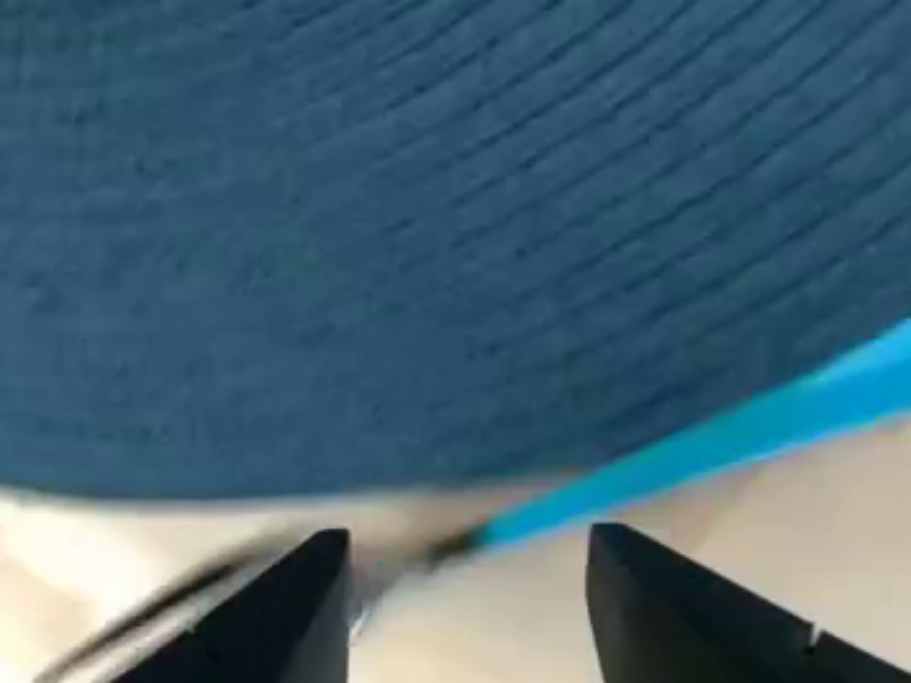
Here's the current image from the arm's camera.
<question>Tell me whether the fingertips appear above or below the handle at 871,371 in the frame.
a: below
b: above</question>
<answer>a</answer>
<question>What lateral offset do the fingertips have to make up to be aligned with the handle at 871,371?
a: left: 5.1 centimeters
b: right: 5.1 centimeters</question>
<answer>b</answer>
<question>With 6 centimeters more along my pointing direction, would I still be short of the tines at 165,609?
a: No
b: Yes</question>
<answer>a</answer>
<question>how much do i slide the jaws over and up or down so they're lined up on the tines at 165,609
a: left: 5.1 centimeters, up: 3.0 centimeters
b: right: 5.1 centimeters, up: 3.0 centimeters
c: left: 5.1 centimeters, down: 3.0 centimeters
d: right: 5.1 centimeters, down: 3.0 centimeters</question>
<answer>c</answer>
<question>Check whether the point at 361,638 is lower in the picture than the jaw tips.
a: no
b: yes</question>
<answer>b</answer>
